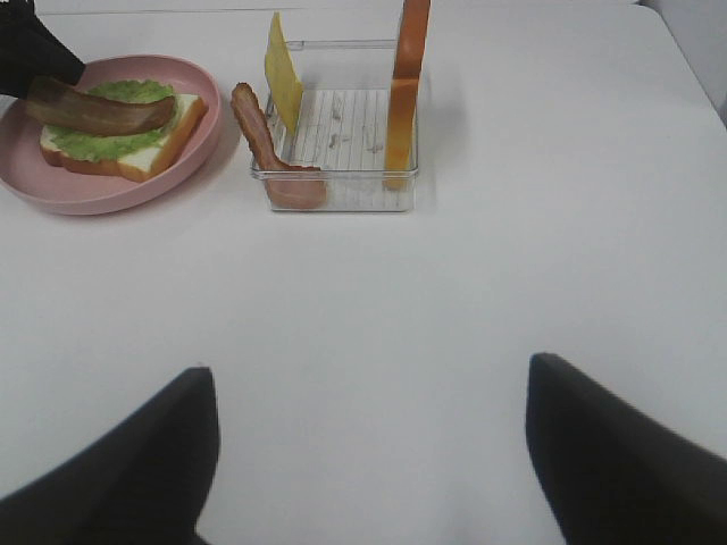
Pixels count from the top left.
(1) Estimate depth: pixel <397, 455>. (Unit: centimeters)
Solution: roughly 34.1 centimeters
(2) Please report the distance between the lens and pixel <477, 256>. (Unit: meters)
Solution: roughly 0.436 meters
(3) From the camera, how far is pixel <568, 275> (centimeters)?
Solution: roughly 42.1 centimeters
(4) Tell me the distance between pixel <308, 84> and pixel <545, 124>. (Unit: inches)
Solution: roughly 9.3 inches
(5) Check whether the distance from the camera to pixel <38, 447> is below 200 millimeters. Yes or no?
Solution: no
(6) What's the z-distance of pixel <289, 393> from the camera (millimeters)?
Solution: roughly 369 millimeters
